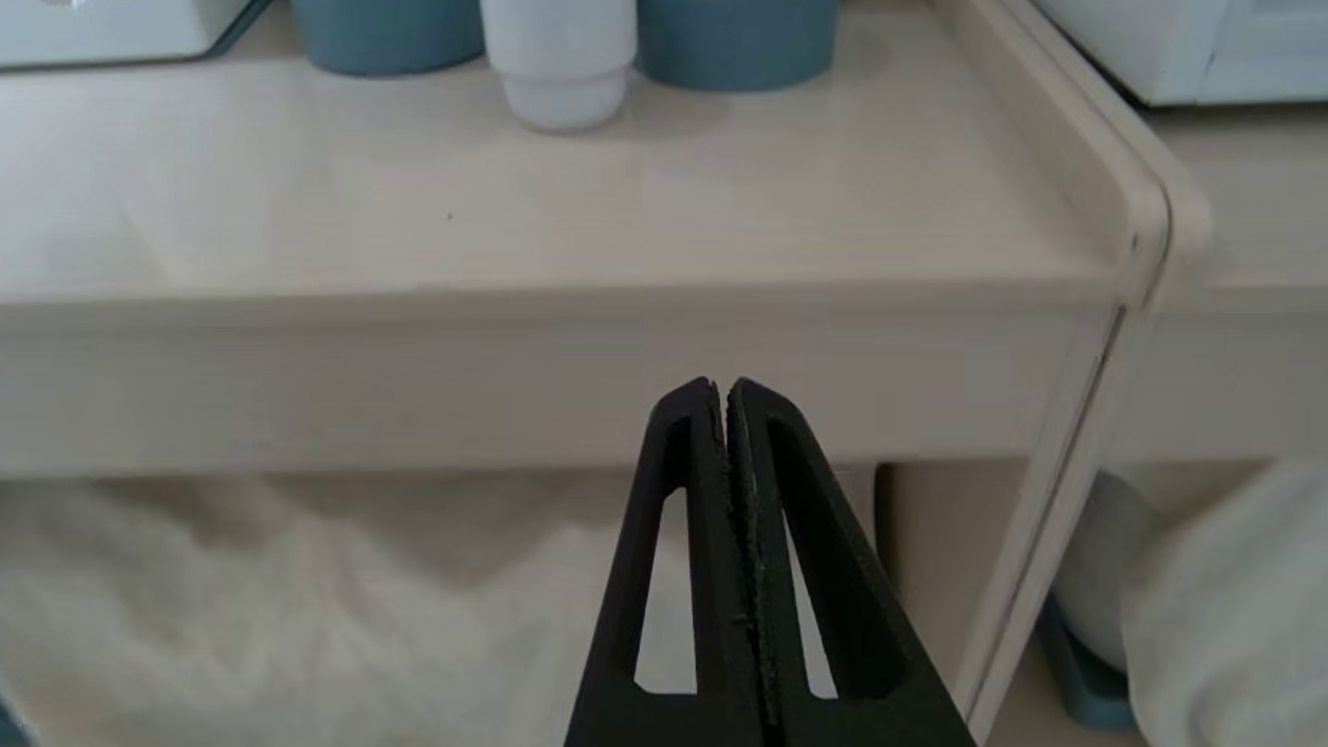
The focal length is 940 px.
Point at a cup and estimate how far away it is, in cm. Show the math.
Position in the image: (556, 29)
Opposite edges: (485, 37), (635, 37)
Span in the image = 635 − 485 = 150 px
True span ≈ 7.1 cm
Depth = focal length × true span ÷ span in the image = 940 × 7.1 ÷ 150 = 44.5 cm
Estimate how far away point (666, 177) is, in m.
0.429
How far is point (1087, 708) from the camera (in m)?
0.749
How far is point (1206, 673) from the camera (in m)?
0.686
